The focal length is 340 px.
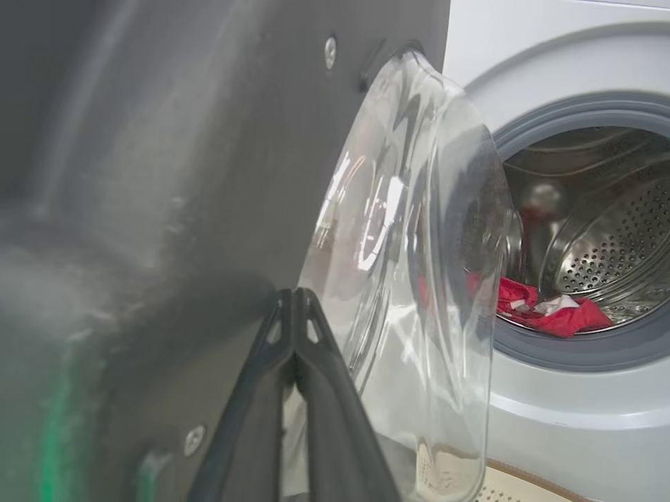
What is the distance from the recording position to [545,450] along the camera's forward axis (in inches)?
20.09

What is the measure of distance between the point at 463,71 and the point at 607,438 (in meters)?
0.497

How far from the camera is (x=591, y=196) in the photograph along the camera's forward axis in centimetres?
65.4

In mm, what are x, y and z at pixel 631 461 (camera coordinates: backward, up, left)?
(-471, -271, -382)

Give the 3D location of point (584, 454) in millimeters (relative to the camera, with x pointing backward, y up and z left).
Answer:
(-492, -275, -335)

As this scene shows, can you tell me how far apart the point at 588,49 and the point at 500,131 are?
0.350 ft

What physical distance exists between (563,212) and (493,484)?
0.484 metres

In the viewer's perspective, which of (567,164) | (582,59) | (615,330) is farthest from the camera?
(567,164)

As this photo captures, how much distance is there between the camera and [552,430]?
1.633 ft

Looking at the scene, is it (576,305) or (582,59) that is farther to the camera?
(576,305)

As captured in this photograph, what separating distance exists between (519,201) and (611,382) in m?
0.344

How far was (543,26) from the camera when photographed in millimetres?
349

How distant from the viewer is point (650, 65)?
343 mm

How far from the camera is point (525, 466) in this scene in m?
0.533

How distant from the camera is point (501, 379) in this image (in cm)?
52.2

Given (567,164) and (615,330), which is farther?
(567,164)

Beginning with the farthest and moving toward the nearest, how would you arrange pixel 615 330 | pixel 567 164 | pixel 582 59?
pixel 567 164 → pixel 615 330 → pixel 582 59

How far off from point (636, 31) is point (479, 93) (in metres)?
0.140

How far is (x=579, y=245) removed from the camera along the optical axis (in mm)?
691

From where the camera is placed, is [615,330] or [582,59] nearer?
[582,59]

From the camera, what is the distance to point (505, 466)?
0.540 meters

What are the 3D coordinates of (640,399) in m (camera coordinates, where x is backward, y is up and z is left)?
(-0.459, -0.186, -0.379)
